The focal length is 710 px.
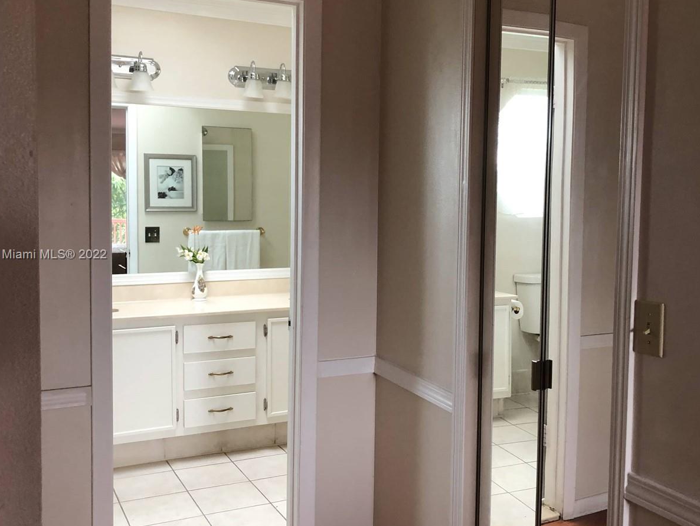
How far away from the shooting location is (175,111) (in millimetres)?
4175

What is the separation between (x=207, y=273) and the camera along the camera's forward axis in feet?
14.2

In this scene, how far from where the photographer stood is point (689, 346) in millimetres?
1408

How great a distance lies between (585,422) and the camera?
182 cm

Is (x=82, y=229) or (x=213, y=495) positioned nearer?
(x=82, y=229)

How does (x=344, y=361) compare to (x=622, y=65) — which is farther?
(x=344, y=361)

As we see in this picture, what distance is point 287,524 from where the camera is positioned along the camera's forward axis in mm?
2812

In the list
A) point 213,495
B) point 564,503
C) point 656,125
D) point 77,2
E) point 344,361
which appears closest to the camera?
point 656,125

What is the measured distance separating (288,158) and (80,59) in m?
2.20

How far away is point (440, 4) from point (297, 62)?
59 cm

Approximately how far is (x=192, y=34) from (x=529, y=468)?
10.3ft

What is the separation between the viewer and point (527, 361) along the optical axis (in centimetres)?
206

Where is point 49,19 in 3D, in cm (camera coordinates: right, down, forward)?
(-92, -75, 225)

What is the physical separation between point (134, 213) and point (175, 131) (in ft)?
1.73

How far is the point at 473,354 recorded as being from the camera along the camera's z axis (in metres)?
2.22

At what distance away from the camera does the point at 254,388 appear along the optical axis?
4056 mm

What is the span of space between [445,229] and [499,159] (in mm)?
300

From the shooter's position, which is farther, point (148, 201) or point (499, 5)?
point (148, 201)

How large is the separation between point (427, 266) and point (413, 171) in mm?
351

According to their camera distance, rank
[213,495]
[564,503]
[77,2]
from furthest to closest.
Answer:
[213,495] → [77,2] → [564,503]

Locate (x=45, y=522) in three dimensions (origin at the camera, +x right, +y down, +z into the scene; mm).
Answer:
(-974, 831, 2357)

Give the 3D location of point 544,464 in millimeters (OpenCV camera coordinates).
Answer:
(550, 568, 1998)

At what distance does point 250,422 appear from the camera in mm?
4079
